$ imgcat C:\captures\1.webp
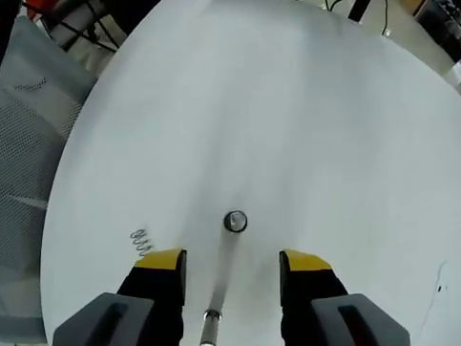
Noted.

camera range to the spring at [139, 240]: 169 millimeters.
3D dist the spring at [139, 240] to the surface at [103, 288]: 75 millimeters.
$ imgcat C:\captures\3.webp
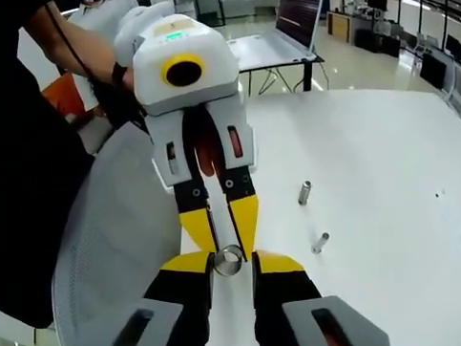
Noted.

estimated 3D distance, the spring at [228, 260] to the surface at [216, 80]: 119 millimeters.
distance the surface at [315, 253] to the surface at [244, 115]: 257 millimeters.
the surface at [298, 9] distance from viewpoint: 444 millimeters.
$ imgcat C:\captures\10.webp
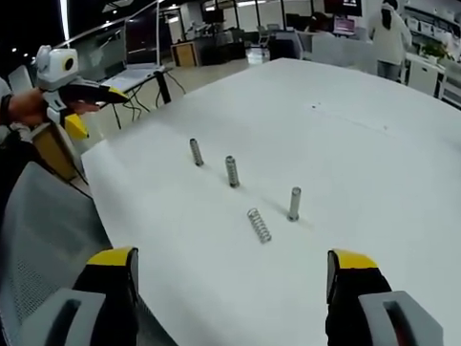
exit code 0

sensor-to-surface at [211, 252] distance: 257 millimeters.
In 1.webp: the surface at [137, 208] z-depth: 177 millimeters.
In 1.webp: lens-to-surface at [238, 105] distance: 205 millimeters.
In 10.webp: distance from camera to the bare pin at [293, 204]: 252 millimeters.
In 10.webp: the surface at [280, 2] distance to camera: 4189 millimeters.
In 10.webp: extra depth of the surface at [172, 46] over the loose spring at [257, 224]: 4353 millimeters.
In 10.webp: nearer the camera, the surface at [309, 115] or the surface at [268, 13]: The surface at [309, 115].
